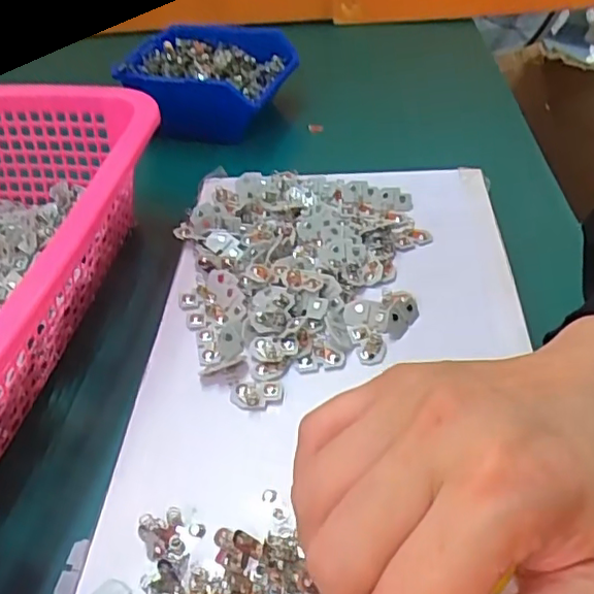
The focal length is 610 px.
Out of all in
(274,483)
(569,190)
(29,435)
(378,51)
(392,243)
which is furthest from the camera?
(569,190)

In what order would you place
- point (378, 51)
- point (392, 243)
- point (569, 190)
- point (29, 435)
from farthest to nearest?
1. point (569, 190)
2. point (378, 51)
3. point (392, 243)
4. point (29, 435)

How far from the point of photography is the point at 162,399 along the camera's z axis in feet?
1.037

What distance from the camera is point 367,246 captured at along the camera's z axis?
1.251 ft

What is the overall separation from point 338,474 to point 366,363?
0.486ft

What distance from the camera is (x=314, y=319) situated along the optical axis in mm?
343

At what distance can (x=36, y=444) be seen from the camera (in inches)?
13.08

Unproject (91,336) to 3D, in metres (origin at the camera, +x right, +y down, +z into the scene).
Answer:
(-0.128, 0.025, 0.382)

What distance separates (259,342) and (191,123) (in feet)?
0.914

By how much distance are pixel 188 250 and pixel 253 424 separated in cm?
14.2

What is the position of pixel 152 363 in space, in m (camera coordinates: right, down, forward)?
(-0.078, 0.036, 0.331)

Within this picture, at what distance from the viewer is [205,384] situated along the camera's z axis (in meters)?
0.319

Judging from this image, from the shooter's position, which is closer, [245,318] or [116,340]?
[245,318]

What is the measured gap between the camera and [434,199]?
1.383 feet

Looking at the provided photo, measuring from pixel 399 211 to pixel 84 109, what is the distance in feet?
0.765

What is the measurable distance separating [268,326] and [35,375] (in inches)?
5.03

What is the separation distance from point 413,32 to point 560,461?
28.28 inches

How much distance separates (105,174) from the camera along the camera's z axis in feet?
1.273

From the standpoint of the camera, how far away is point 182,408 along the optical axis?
0.311 meters

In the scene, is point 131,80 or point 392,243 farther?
point 131,80

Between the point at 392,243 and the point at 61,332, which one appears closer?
the point at 61,332

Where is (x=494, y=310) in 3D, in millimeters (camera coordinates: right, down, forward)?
(110, 8, 342)

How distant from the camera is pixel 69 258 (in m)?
0.355
